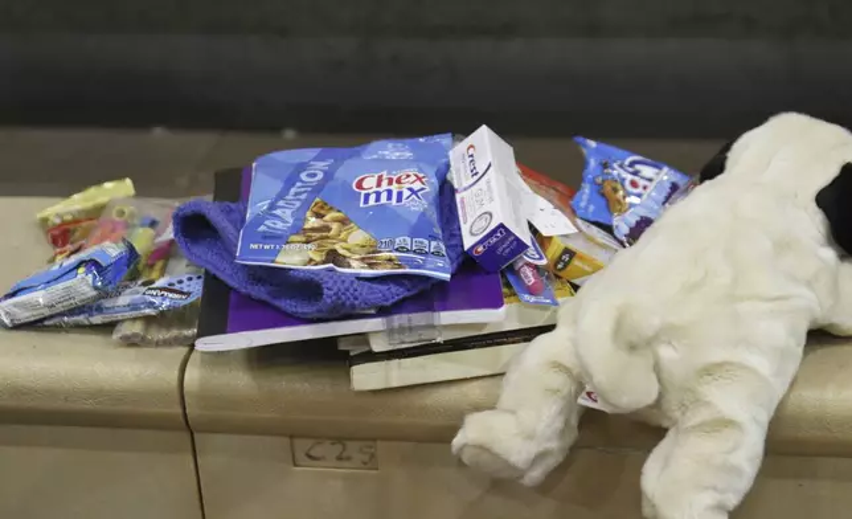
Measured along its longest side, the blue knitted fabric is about 20 cm.
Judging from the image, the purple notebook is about 22 cm long.
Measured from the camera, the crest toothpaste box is 103 cm away.
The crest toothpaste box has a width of 5 cm.
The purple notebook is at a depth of 99 cm.
